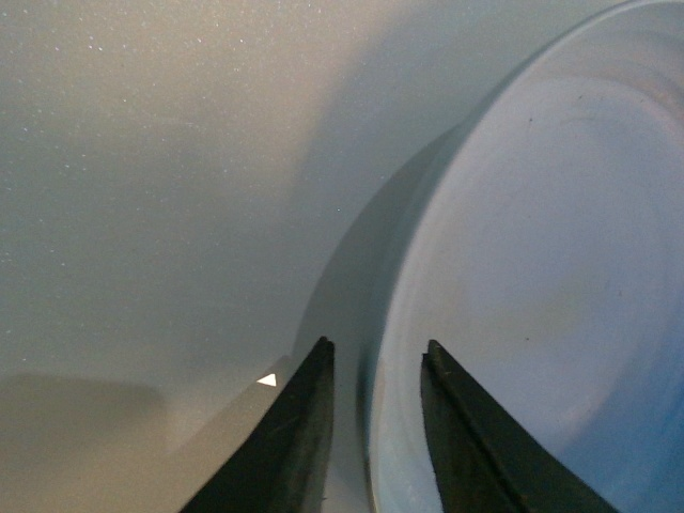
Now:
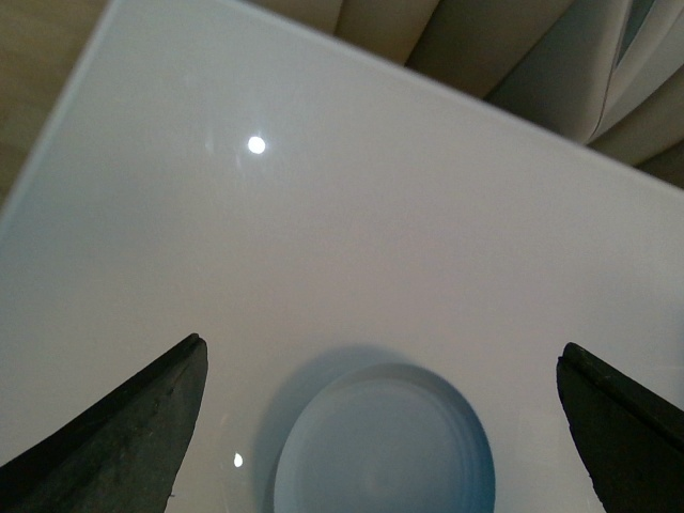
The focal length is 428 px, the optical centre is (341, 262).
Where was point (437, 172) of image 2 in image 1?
out of view
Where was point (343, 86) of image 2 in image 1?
out of view
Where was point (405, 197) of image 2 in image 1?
out of view
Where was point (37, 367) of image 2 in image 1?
out of view
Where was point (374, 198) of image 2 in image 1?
out of view
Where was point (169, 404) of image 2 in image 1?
on the gripper
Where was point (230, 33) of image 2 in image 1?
out of view
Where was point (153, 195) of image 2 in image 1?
out of view
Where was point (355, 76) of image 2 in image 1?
out of view
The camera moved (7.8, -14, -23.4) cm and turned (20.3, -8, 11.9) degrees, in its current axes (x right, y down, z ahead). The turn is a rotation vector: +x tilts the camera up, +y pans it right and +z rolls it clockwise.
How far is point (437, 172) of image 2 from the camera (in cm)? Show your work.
Match in image 1: out of view, so can't triangulate
Depth ≈ 48.3 cm
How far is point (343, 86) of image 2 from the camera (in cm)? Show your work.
Match in image 1: out of view, so can't triangulate
Depth ≈ 47.2 cm
